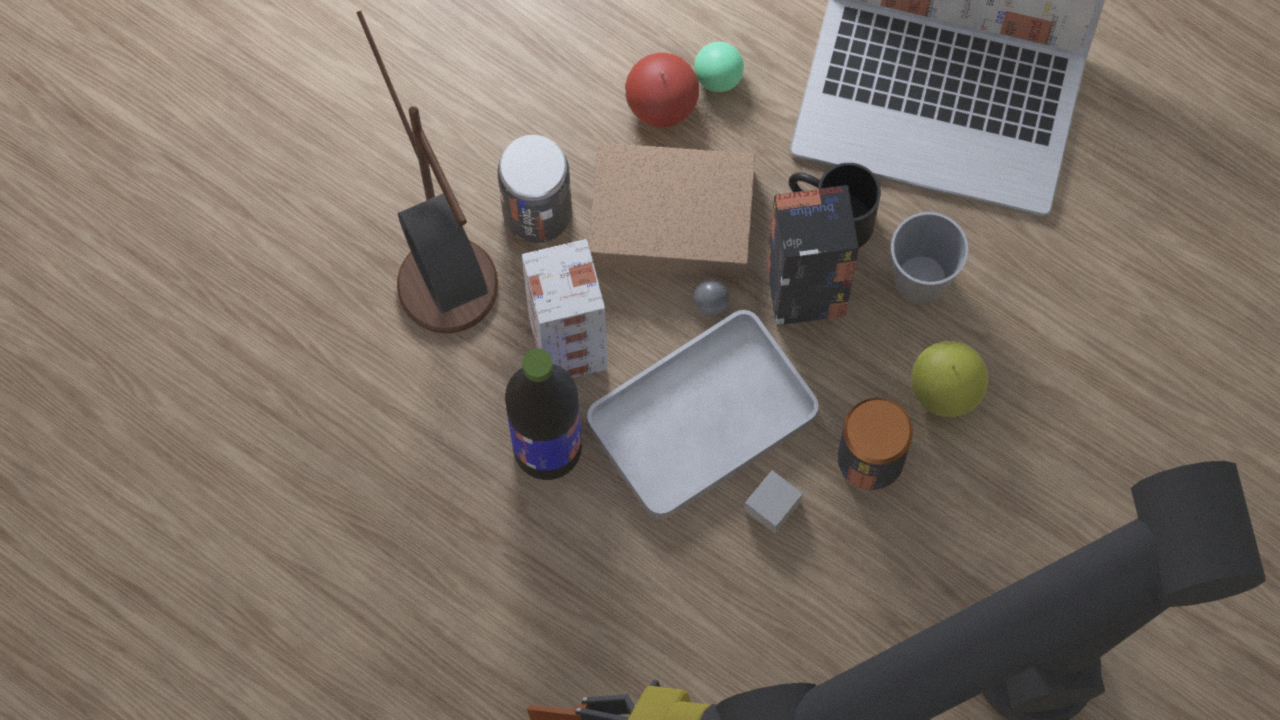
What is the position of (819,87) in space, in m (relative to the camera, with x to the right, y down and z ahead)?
(0.205, -0.311, 3.329)

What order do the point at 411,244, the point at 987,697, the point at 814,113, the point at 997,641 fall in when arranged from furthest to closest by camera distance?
the point at 814,113, the point at 987,697, the point at 411,244, the point at 997,641

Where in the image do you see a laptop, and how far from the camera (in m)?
[949,94], 3.325 m

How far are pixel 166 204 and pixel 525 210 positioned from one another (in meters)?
0.426

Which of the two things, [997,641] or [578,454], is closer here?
[997,641]

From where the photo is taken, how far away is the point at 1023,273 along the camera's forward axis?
128.80 inches

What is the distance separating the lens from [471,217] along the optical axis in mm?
3294

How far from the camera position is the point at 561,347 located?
312.5 cm

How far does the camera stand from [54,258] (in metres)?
3.280

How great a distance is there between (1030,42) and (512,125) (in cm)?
60.0

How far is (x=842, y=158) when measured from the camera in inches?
130.00

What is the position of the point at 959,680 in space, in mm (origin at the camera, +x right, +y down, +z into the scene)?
(293, 294, 2678)

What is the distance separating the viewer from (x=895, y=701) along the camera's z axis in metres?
2.691

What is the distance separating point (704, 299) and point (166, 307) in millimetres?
601

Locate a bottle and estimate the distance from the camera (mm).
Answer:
(543, 417), 3005 mm

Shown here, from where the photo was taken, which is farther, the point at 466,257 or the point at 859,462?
the point at 859,462

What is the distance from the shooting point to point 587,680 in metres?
3.130

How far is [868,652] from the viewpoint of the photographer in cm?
313.9

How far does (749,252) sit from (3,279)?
837mm
